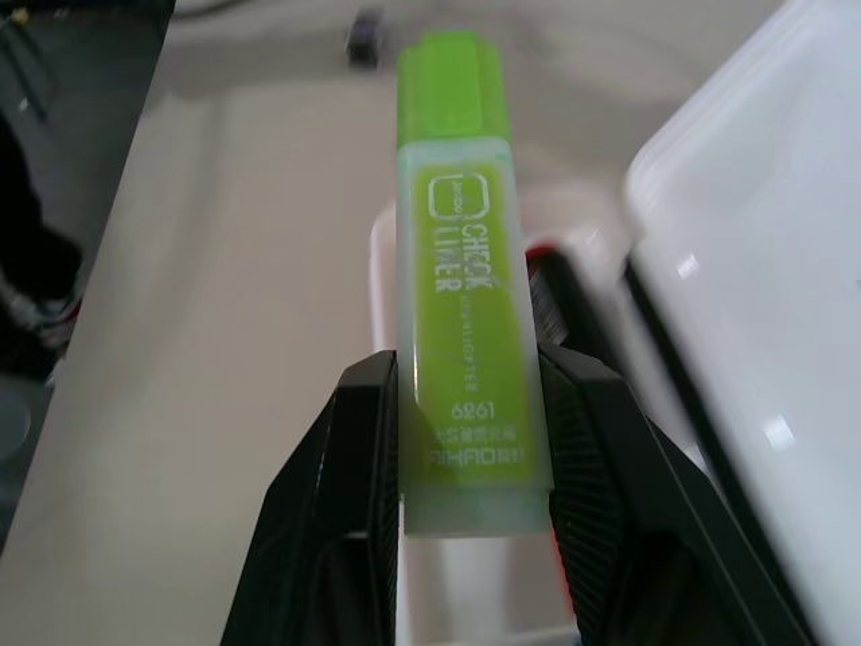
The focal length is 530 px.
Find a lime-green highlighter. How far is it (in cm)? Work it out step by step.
Pixel: (464, 283)
Opposite edges: (398, 286), (528, 283)
Apparent size = sqrt((528 - 398)**2 + (286 - 283)**2) = 130 px
Real size ~ 2.4 cm
Depth = focal length * real size / apparent size = 530 * 2.4 / 130 = 9.8 cm
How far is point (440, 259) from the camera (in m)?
0.098
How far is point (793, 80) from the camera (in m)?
0.159
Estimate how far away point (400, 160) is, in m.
0.110
